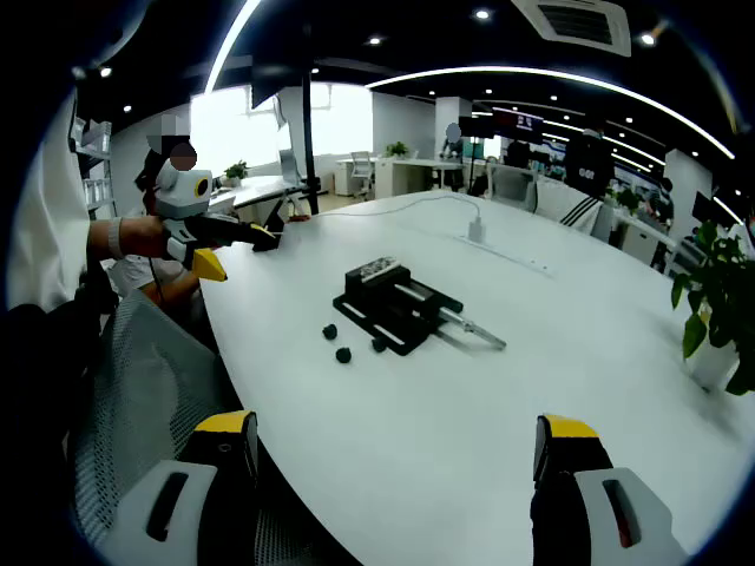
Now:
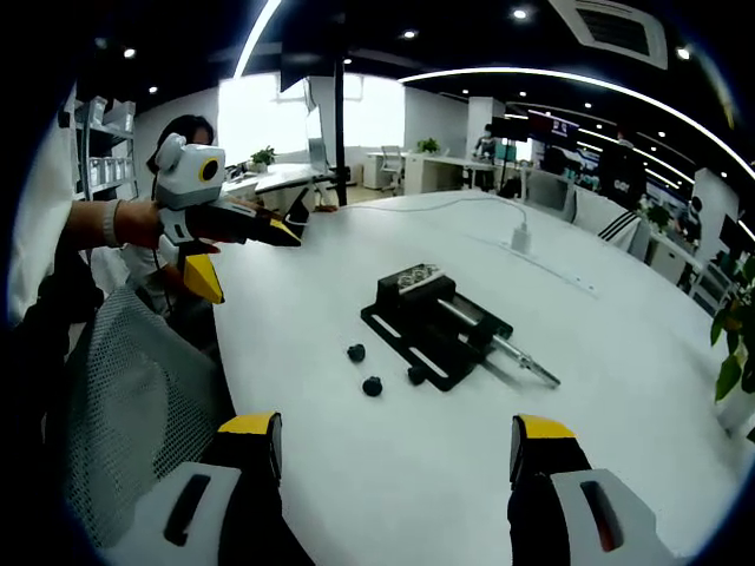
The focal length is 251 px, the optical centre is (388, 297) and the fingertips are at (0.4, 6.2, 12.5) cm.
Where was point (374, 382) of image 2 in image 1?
[344, 351]
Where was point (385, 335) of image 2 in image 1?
[353, 317]
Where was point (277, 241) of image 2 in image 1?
[260, 242]
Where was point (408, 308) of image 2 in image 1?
[371, 294]
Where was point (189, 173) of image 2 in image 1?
[186, 190]
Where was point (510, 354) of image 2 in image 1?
[457, 322]
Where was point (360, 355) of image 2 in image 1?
[333, 333]
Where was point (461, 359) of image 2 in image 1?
[416, 329]
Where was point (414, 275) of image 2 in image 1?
[374, 266]
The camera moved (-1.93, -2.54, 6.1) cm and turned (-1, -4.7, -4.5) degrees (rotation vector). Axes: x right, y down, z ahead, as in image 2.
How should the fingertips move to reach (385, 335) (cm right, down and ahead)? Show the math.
Same point in image 1: (353, 317)
Lens distortion: small
With the camera's turn undone = (353, 317) rotated by (1, 4.7, 4.5) degrees = (373, 310)
Disparity in y = 310 - 335 = -25 px
Pixels from centre = 310 - 297 = 13 px
Depth = (focal length * move down - pixels from centre * move ahead) / disparity = (251 * (-2.54) - 13 * 6.1) / (-25) = (-637.54 - 79.3) / (-25) = -716.84 / (-25) = 28.7 cm
Right of the camera = (x - centre x) * depth / focal length = (385 - 388) * 28.7 / 251 = -0.3 cm
Down from the camera = (y - centre y) * depth / focal length = (335 - 297) * 28.7 / 251 = 4.3 cm
Offset = (right, down, depth) - fingertips = (-0.3, 4.3, 28.7) - (0.4, 6.2, 12.5) = (-0.7, -1.9, 16.2) cm
Would the fingertips close on that exact spot? no
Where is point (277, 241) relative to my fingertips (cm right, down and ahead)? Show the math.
Same point in image 1: (260, 242)
Lens distortion: too large to triangulate
Estimated depth: about 27.9 cm
Right of the camera: about -13.5 cm
Down from the camera: about -6.9 cm
Offset = (right, down, depth) - fingertips = (-13.5, -6.9, 27.9) - (0.4, 6.2, 12.5) = (-13.9, -13.1, 15.4) cm
Would the fingertips close on that exact spot? no
